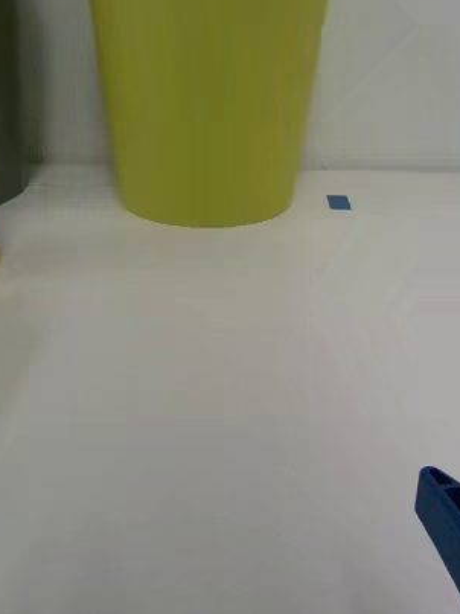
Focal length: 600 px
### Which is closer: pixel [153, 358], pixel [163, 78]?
Pixel [153, 358]

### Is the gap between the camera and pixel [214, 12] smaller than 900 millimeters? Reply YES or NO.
YES

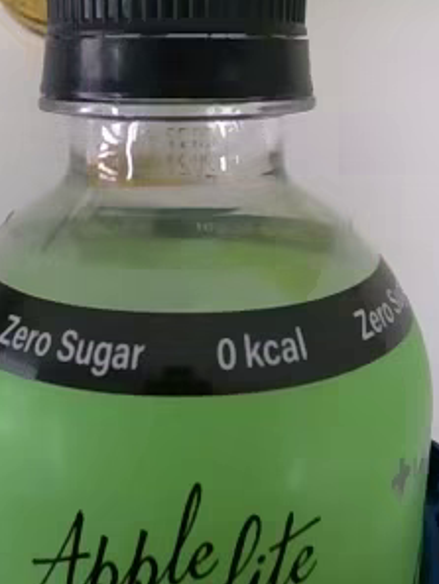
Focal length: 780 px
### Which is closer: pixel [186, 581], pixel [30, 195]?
Pixel [186, 581]

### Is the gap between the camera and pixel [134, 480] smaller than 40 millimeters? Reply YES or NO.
NO

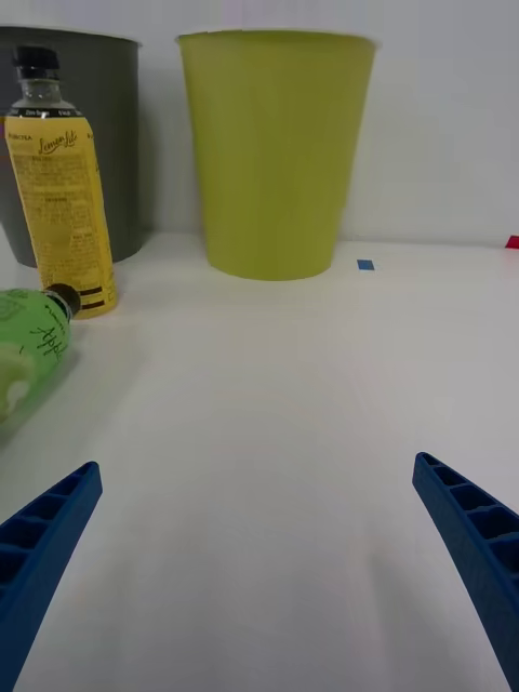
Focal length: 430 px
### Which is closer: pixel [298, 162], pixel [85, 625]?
Pixel [85, 625]

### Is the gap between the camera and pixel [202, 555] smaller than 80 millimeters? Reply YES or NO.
NO

